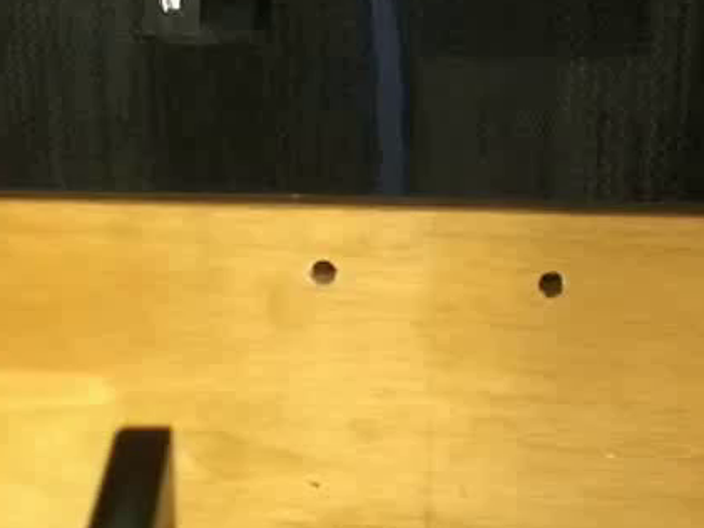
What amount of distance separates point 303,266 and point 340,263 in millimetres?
14

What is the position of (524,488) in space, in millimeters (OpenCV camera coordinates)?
(64, 84, 456)

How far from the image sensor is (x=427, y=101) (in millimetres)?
1207

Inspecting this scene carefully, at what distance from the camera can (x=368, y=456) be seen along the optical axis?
46.0 centimetres

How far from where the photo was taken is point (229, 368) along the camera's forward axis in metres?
0.46

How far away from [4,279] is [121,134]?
81.1cm

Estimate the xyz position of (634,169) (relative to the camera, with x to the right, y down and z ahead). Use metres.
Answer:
(0.268, -0.089, 1.196)

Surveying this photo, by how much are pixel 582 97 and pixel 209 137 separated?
1.203 feet

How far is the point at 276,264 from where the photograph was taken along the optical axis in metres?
0.45

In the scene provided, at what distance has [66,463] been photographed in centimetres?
47.8

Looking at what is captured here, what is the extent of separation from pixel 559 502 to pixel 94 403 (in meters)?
0.18

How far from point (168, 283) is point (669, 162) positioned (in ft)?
2.72

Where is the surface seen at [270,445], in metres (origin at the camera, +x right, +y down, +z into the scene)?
(-0.032, 0.070, 0.465)

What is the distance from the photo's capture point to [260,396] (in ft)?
1.51

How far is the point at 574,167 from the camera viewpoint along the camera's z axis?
1.20 meters

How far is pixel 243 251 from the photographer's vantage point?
0.45 meters

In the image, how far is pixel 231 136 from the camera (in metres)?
1.24
